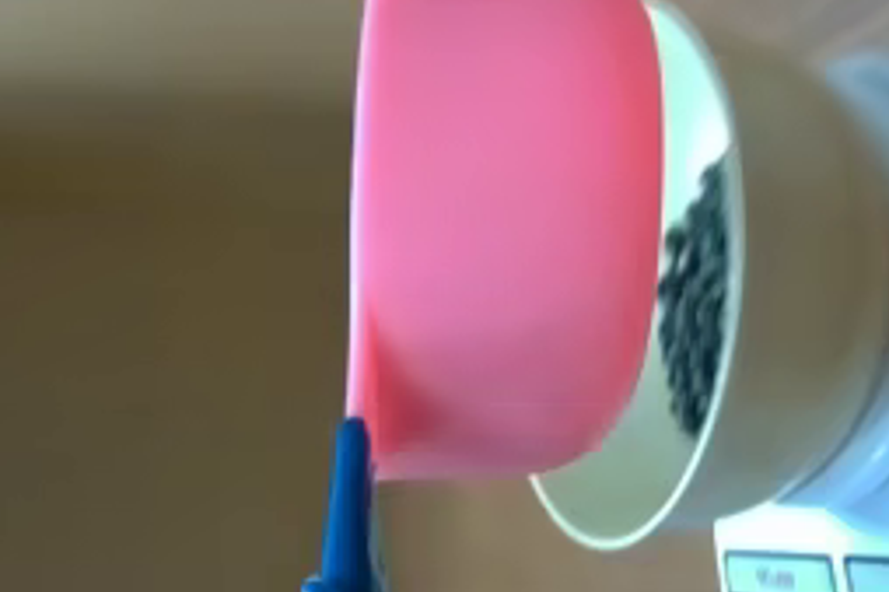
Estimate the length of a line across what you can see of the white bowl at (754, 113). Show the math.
True size ≈ 13.0 cm
Opposite edges: (683, 525), (794, 62)
Size in pixels = √((794 - 683)² + (525 - 62)²) = 476 px
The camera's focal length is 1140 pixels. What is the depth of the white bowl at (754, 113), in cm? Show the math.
Depth = focal length × true size / size in pixels = 1140 × 13.0 / 476 = 31.1 cm
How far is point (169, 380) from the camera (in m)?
1.073
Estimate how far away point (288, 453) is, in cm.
109.1
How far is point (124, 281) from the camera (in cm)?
107.3
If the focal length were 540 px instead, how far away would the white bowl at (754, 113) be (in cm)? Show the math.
Depth = focal length × true size / size in pixels = 540 × 13.0 / 476 = 14.7 cm
